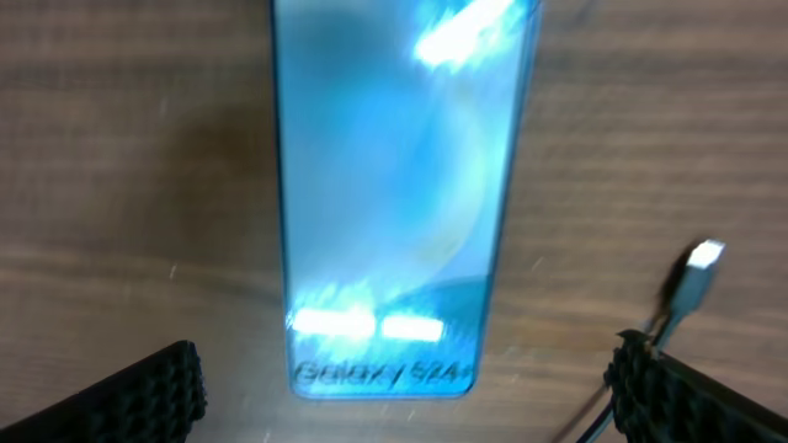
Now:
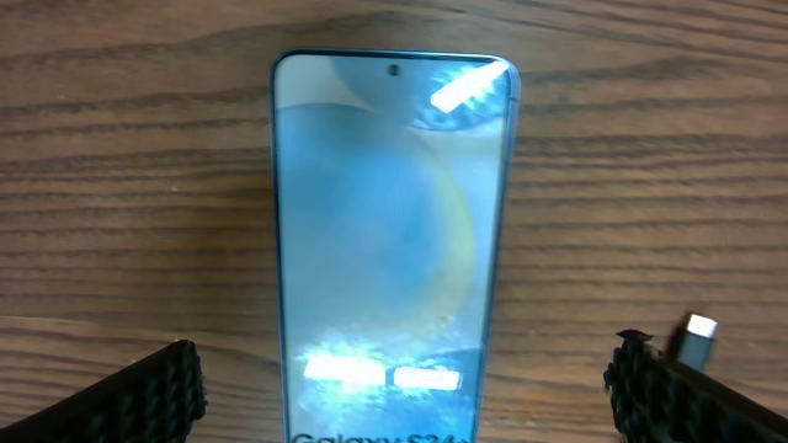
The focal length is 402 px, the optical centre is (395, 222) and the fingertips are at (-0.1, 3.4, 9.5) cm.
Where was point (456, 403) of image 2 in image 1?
[459, 335]
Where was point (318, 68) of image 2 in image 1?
out of view
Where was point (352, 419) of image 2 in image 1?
[355, 349]
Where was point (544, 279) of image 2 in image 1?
[554, 207]
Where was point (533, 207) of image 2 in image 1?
[546, 133]
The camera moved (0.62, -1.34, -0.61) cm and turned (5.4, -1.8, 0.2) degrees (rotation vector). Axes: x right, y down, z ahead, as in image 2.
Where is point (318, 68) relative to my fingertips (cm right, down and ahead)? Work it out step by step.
Match in image 1: out of view, so can't triangulate
Depth ≈ 12.2 cm
Right of the camera = (x - centre x) × depth / focal length = (318 - 395) × 12.2 / 402 = -2.3 cm
Down from the camera = (y - centre y) × depth / focal length = (68 - 222) × 12.2 / 402 = -4.7 cm
From the fingertips = (right, down, depth) - fingertips = (-2.3, -4.7, 12.2) - (-0.1, 3.4, 9.5) = (-2.2, -8.1, 2.7) cm
Is that point where the fingertips would close? no
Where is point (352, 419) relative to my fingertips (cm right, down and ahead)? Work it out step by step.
Match in image 1: (355, 349)
Lens distortion: small
With the camera's turn undone = (355, 349) rotated by (-5.4, 1.8, -0.2) degrees = (367, 392)
Shift in y = 392 - 419 = -27 px
Pixels from centre = 392 - 222 = 170 px
Depth = (focal length × move down - pixels from centre × move ahead) / shift = (402 × (-1.34) - 170 × (-0.61)) / (-27) = (-538.68 - (-103.7)) / (-27) = -434.98 / (-27) = 16.1 cm
Right of the camera = (x - centre x) × depth / focal length = (352 - 395) × 16.1 / 402 = -1.7 cm
Down from the camera = (y - centre y) × depth / focal length = (419 - 222) × 16.1 / 402 = 7.9 cm
From the fingertips = (right, down, depth) - fingertips = (-1.7, 7.9, 16.1) - (-0.1, 3.4, 9.5) = (-1.6, 4.5, 6.6) cm
Is that point where the fingertips would close? no
